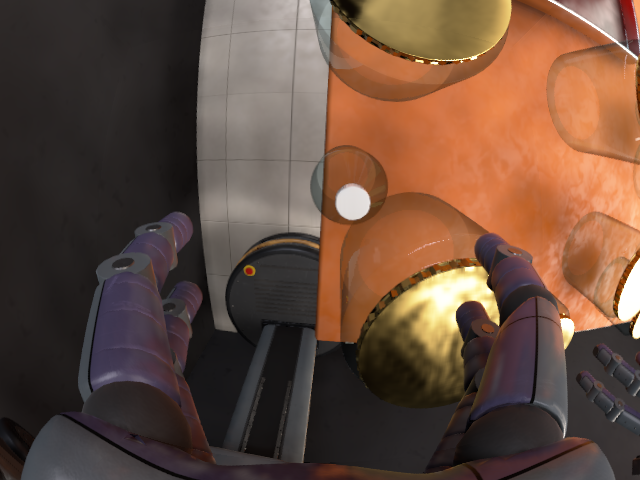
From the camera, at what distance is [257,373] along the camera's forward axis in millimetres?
908

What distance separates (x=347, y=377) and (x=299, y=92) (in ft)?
4.409

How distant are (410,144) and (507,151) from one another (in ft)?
0.653

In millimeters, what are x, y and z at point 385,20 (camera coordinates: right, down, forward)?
(61, -204, 204)

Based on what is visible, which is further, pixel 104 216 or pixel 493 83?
pixel 104 216

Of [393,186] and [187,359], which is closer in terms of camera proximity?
[393,186]

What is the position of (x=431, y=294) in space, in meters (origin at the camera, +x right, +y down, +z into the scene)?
(0.108, 0.053, 0.256)

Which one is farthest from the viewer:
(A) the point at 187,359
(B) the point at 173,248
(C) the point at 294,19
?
(A) the point at 187,359

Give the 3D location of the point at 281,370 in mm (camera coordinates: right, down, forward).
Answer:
(-137, 466, 932)

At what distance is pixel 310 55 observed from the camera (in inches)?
40.51

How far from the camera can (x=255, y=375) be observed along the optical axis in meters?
0.898

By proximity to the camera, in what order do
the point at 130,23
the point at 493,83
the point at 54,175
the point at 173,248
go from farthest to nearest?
the point at 130,23 → the point at 54,175 → the point at 493,83 → the point at 173,248

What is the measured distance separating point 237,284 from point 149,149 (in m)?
0.640

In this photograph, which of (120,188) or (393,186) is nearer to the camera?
(393,186)

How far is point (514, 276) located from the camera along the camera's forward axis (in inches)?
3.53

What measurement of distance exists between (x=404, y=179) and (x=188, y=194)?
1.027 metres

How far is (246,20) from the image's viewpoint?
972mm

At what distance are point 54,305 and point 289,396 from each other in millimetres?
743

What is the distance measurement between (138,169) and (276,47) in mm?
763

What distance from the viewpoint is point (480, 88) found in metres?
0.400

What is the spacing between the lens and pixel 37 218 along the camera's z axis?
40.8 centimetres

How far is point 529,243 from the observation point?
495 millimetres

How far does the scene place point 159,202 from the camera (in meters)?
0.948
